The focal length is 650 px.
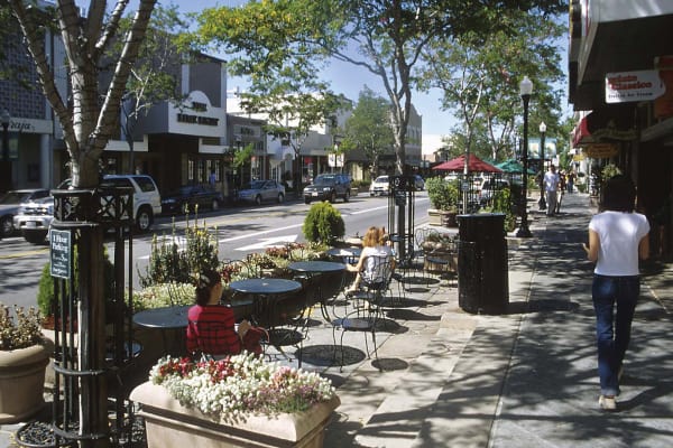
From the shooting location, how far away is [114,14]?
4.42 meters

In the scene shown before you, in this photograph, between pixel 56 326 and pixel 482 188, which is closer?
pixel 56 326

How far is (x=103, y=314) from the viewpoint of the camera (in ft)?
14.0

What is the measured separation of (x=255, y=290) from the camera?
6.95m

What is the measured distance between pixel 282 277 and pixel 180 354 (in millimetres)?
3237

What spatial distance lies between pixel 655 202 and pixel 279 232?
1052 centimetres

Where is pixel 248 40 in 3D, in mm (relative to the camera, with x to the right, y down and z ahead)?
(-2171, -4521, 15938)

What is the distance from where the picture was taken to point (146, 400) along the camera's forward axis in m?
4.11

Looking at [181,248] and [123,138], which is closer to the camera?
[181,248]

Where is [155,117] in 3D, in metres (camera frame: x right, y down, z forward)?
(-9.62, -5.69, 34.34)

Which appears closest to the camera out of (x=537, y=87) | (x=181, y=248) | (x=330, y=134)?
(x=181, y=248)

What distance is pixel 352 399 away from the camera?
575 centimetres

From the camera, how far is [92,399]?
420 centimetres

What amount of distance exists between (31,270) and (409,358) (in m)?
8.84

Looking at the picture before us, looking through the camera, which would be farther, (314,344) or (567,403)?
(314,344)

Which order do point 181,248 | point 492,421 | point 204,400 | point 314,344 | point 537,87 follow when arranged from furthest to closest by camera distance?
1. point 537,87
2. point 181,248
3. point 314,344
4. point 492,421
5. point 204,400

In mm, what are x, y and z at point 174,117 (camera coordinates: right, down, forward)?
(-8673, -5732, 34594)

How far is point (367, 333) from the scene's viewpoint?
8.33 metres

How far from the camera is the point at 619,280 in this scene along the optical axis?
488cm

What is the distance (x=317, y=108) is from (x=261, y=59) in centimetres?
2573

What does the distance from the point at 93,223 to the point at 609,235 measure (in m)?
3.73

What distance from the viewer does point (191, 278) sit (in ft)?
28.5

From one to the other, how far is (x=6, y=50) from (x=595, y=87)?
23.0 meters
